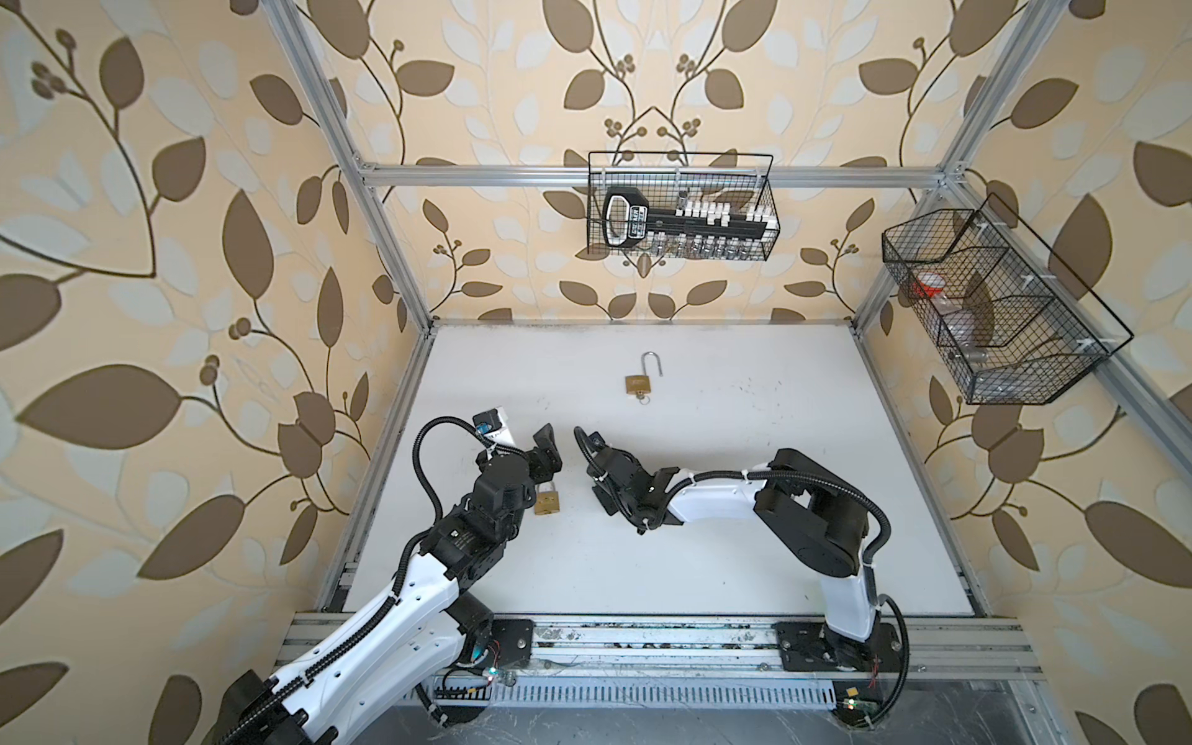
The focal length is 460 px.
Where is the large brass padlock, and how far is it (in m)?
(635, 382), 1.084 m
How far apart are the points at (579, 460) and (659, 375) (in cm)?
45.9
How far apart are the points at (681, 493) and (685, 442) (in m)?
0.366
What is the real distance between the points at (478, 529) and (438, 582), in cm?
8.6
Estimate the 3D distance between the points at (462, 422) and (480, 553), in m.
0.192
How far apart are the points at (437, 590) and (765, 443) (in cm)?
71.7
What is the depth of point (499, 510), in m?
0.584
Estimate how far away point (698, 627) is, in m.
0.776
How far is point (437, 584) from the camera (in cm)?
52.4
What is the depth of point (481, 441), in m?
0.649
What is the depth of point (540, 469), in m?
0.702
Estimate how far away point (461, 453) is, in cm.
68.0
